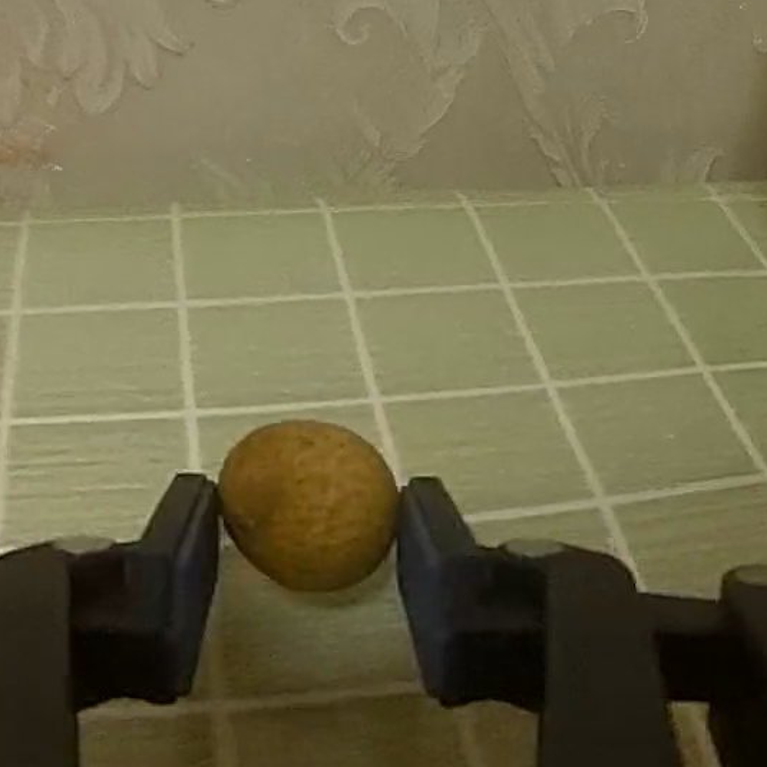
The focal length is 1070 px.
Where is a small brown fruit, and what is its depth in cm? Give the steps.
Pixel: (307, 506)
Edge pixels: (308, 419), (308, 595)
Apparent size = 595 - 419 = 176 px
Actual size ≈ 2.6 cm
Depth = focal length × actual size / apparent size = 1070 × 2.6 / 176 = 15.8 cm
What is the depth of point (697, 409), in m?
0.219
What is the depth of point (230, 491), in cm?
15.3
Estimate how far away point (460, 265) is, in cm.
25.8
